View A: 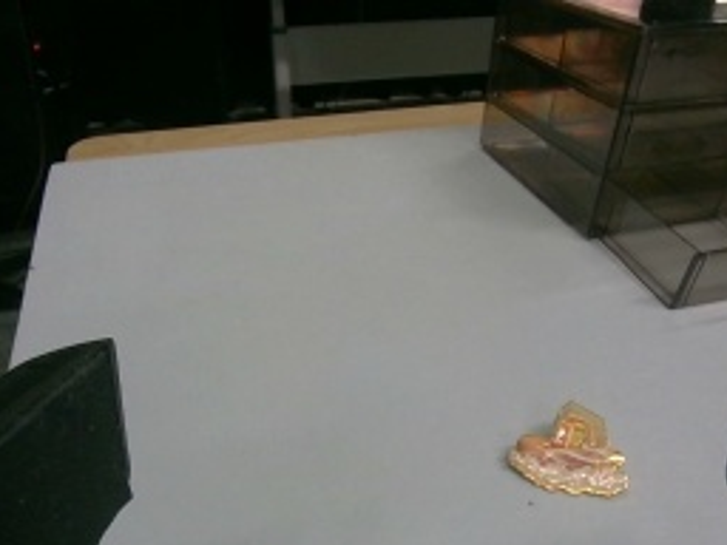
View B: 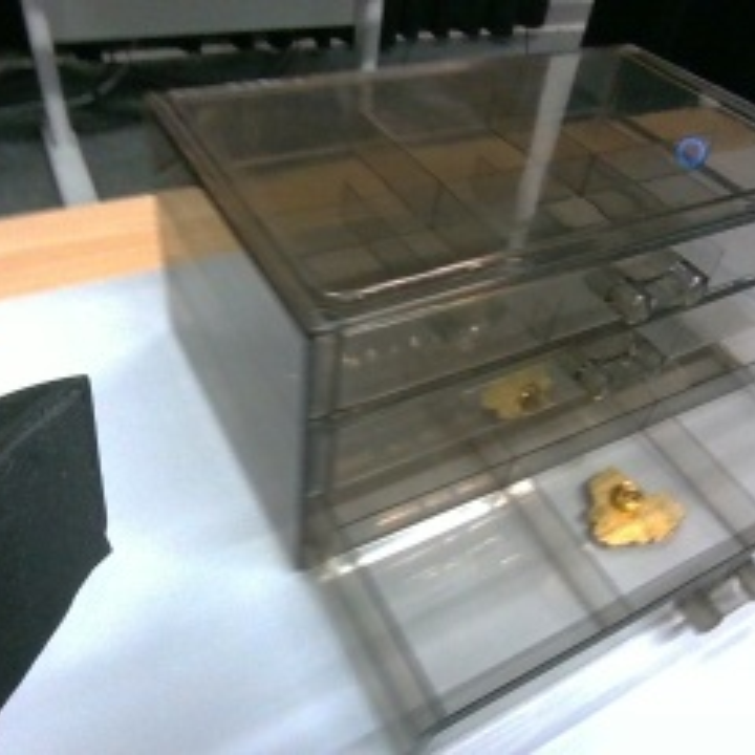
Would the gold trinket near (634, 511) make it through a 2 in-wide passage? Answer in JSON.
{"estimate": true}
